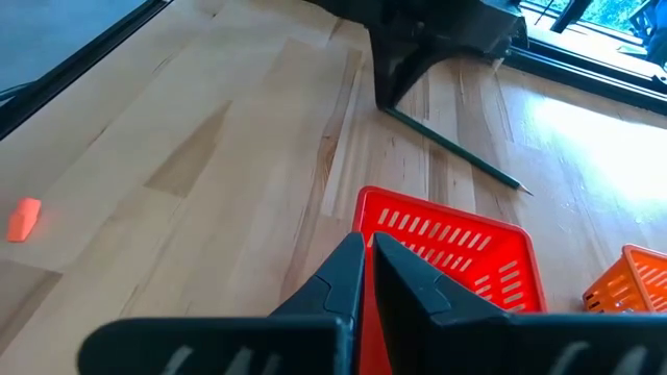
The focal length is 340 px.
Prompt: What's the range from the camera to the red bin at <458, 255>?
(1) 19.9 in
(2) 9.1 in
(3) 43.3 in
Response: 2

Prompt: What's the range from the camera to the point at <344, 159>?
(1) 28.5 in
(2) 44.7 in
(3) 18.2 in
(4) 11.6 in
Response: 4

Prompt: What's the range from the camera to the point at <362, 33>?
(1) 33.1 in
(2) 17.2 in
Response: 2

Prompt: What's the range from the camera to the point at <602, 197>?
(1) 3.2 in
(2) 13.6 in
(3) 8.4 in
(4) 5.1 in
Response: 2

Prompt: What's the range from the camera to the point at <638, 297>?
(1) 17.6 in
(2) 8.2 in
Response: 2

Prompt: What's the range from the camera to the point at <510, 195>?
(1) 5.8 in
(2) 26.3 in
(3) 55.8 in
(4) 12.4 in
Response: 4

